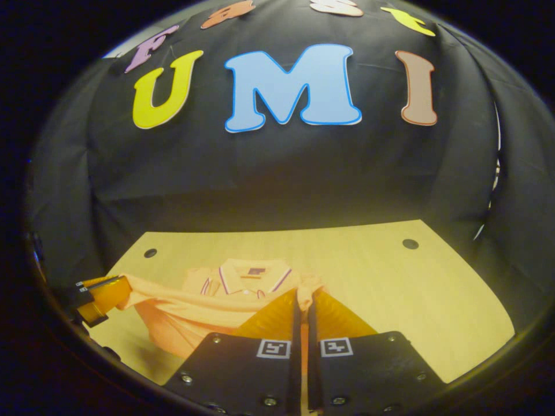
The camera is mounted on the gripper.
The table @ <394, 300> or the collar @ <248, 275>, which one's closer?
The table
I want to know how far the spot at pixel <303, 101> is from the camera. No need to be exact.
0.39 metres
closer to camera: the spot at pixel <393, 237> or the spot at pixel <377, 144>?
The spot at pixel <377, 144>
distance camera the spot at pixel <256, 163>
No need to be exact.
0.48 metres
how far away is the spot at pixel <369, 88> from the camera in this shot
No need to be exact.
0.34 metres
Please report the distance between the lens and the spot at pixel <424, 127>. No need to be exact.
0.37 metres
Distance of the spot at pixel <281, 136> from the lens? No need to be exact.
0.44 metres
